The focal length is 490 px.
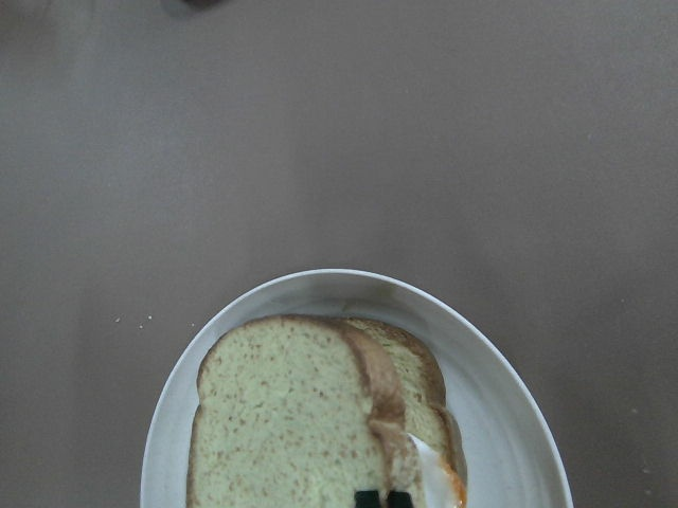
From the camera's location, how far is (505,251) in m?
0.222

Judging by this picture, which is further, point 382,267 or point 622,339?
point 382,267

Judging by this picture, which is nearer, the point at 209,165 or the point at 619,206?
the point at 619,206

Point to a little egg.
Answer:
(432,457)

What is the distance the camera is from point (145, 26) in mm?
367

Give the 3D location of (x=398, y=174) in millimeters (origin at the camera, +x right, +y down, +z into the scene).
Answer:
(30, -40, 252)

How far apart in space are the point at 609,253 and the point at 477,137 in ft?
0.263

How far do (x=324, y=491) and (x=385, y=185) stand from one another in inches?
5.99

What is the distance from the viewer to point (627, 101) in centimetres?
21.1

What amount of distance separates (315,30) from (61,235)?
237 millimetres

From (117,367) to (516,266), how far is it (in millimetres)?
251

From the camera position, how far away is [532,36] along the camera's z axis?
0.235m

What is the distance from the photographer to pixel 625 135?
0.208 meters

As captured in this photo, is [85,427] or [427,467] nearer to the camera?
[427,467]

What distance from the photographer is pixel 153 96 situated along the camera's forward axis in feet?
1.140

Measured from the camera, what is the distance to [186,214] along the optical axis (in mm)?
312

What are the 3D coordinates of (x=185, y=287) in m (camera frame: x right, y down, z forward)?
(-0.095, 0.021, 0.301)

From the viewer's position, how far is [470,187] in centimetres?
23.4
